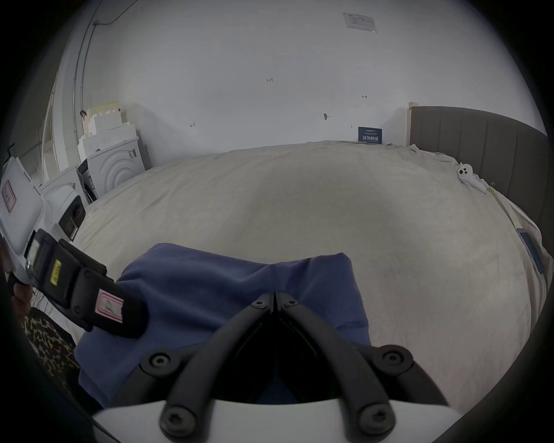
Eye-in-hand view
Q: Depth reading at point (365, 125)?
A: approx. 34 inches
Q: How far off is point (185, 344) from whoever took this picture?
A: approx. 4 inches
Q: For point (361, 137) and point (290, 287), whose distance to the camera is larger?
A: point (361, 137)
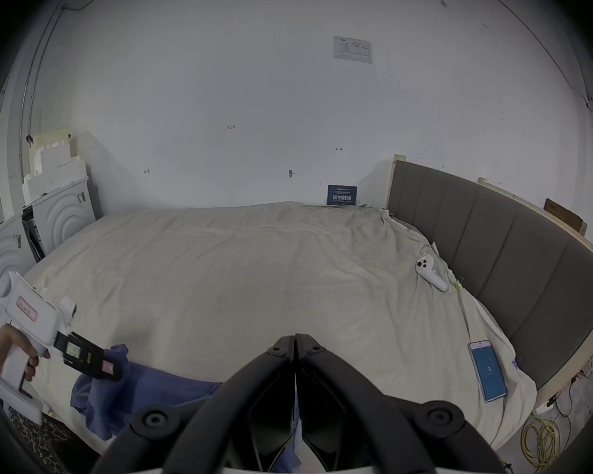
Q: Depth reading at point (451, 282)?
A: approx. 18 inches
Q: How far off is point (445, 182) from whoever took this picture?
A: approx. 22 inches
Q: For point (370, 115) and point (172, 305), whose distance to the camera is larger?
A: point (370, 115)
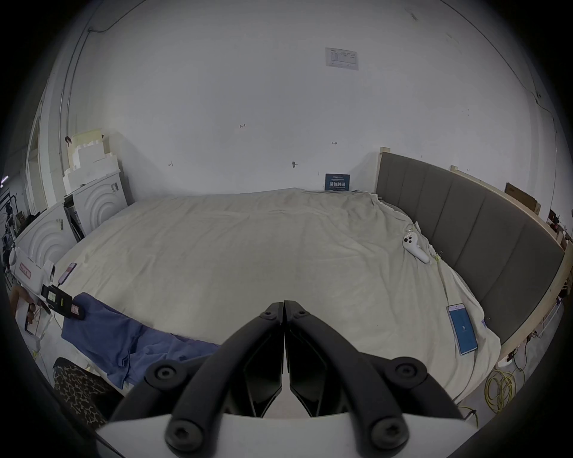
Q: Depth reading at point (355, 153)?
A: approx. 41 inches
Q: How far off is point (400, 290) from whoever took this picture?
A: approx. 15 inches
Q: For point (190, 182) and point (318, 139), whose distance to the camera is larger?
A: point (190, 182)
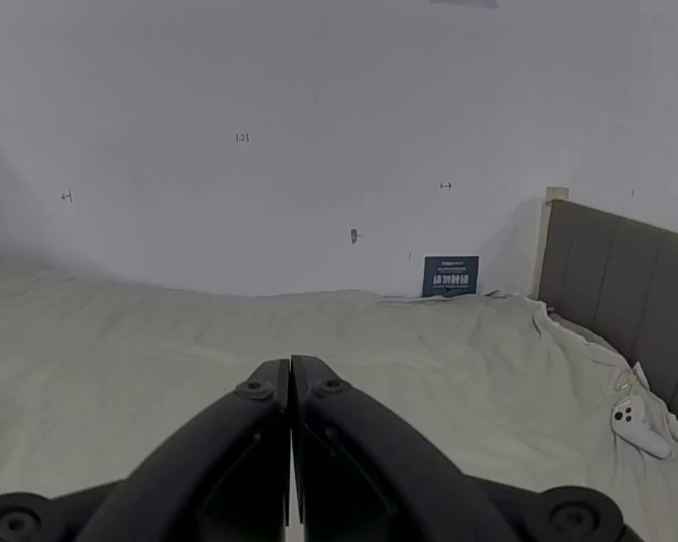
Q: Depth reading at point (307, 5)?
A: approx. 38 inches
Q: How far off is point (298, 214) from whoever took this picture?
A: approx. 45 inches
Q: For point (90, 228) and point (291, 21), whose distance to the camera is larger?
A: point (90, 228)
